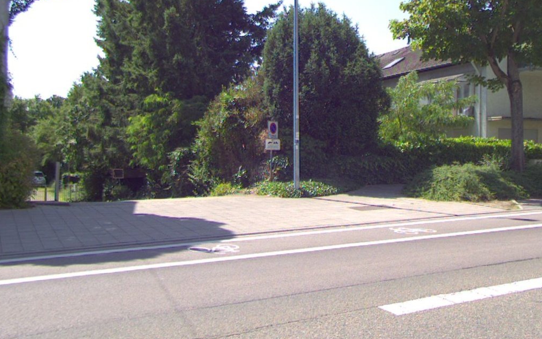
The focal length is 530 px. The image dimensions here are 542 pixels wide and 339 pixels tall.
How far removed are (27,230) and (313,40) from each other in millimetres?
11831

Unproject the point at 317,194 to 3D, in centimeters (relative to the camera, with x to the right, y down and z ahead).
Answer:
(141, 69, 1565)

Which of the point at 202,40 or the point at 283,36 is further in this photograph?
the point at 202,40

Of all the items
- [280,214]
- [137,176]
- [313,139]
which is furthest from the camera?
[137,176]

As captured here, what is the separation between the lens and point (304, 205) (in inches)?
527

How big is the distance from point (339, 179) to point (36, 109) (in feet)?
176

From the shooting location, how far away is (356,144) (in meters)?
19.7

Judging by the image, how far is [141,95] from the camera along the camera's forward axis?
90.4 feet

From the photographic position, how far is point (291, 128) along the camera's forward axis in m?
18.4

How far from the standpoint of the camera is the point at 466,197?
15.6 metres

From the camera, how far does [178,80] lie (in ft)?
101

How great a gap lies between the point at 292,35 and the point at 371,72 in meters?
4.09

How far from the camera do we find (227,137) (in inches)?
868

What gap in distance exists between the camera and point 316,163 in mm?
18653

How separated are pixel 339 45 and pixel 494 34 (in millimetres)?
5992

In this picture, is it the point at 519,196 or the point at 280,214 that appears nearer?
the point at 280,214

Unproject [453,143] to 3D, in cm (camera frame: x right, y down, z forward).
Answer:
(784, -106, 2225)

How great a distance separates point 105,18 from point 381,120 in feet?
72.6

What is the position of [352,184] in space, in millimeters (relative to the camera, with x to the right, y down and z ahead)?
(2802, 494, 18079)

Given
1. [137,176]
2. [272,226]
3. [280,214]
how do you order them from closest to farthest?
[272,226], [280,214], [137,176]

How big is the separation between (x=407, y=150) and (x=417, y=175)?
3.87m

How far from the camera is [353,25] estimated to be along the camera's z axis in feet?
67.7

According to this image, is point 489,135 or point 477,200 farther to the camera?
point 489,135
